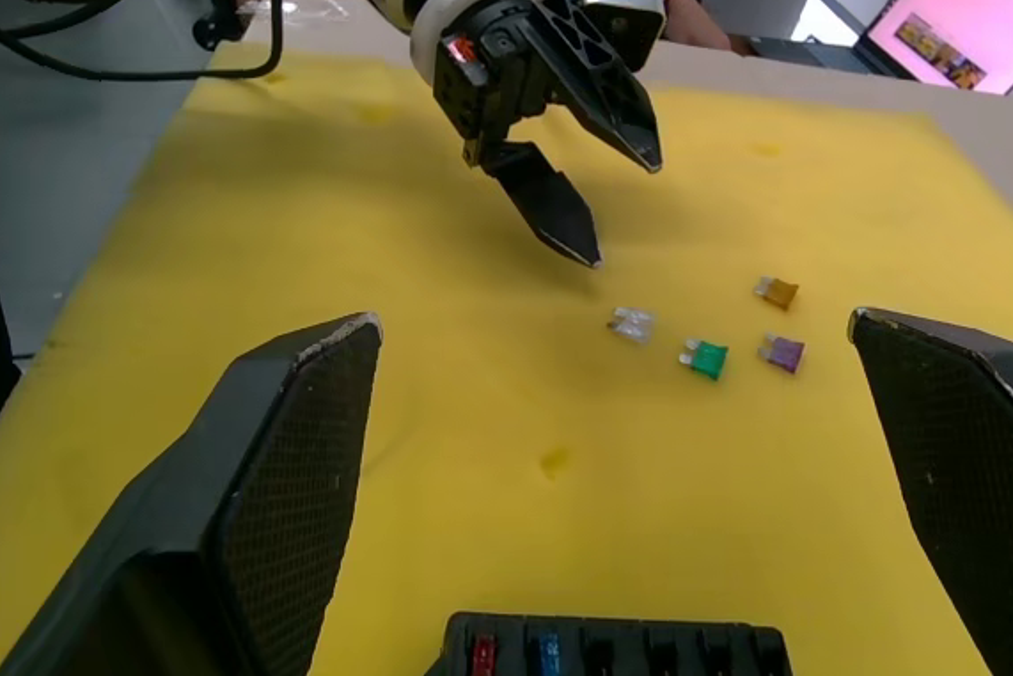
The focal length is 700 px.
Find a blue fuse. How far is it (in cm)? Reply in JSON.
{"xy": [549, 643], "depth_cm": 17.7}
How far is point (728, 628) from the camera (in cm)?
18.7
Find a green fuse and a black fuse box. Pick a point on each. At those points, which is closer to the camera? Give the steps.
Green fuse: pixel (703, 357), depth ≈ 29.1 cm
Black fuse box: pixel (497, 659), depth ≈ 17.4 cm
Compare the depths: 17.4 < 29.1
Closer to the camera: black fuse box
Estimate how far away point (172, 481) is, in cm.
6.1
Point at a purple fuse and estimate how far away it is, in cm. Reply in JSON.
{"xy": [777, 350], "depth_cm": 30.3}
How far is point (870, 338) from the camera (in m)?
0.10
